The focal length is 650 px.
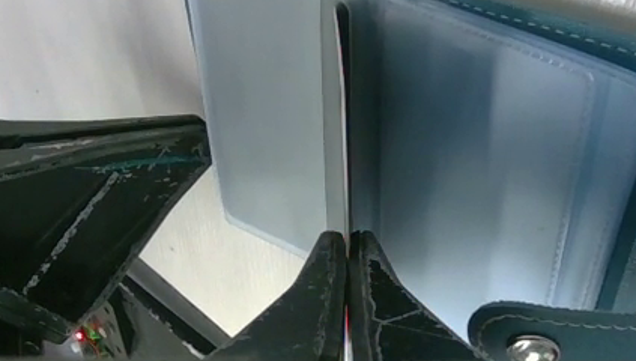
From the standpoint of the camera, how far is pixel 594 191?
5.29 inches

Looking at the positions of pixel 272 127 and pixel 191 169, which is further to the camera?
pixel 191 169

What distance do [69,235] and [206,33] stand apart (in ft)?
0.265

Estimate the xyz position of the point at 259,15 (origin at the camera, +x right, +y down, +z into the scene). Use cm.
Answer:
(-1.6, -4.5, 17.9)

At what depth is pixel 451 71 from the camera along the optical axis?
14.8 centimetres

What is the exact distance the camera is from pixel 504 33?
13.3cm

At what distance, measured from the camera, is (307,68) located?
0.577 feet

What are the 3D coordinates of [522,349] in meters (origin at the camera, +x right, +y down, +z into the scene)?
(0.040, 0.033, 0.124)

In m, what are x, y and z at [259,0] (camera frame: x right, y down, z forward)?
(-0.016, -0.049, 0.176)

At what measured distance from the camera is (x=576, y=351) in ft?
0.405

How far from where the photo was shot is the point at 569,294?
0.496 feet

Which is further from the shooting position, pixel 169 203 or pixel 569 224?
pixel 169 203

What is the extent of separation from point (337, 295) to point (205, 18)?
119 mm

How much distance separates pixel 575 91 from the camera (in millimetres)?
127

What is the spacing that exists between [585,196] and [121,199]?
150 mm

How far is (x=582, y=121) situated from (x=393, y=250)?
0.260 feet

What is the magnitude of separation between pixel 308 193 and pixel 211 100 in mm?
46

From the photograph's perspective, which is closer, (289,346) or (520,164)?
(289,346)

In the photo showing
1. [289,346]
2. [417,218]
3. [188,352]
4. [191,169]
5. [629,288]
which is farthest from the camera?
[188,352]

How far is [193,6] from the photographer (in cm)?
19.8

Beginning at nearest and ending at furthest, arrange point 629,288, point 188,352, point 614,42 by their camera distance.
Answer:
point 614,42 < point 629,288 < point 188,352

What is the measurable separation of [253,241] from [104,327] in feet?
0.755

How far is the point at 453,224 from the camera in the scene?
17.1 centimetres
